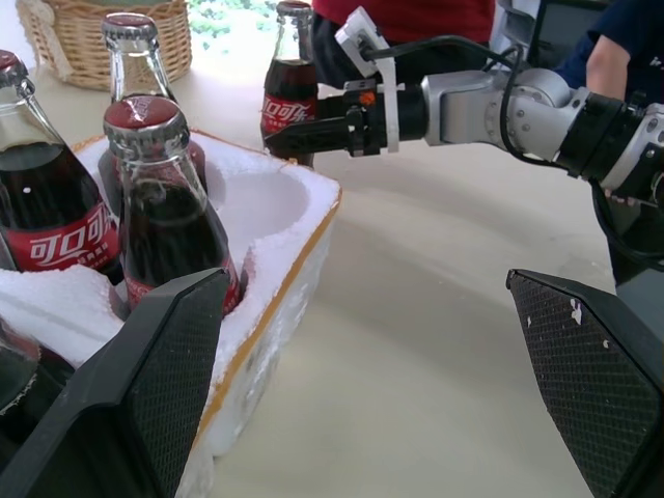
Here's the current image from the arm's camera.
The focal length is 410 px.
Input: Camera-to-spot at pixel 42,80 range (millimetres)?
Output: about 543 mm
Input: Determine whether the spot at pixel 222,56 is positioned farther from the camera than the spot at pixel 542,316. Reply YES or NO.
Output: YES
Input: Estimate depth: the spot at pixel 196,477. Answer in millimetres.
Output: about 208 mm
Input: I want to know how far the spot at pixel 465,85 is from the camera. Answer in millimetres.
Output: about 315 mm
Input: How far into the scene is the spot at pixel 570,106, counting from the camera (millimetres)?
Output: about 296 mm
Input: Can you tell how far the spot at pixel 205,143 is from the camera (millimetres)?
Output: about 290 mm
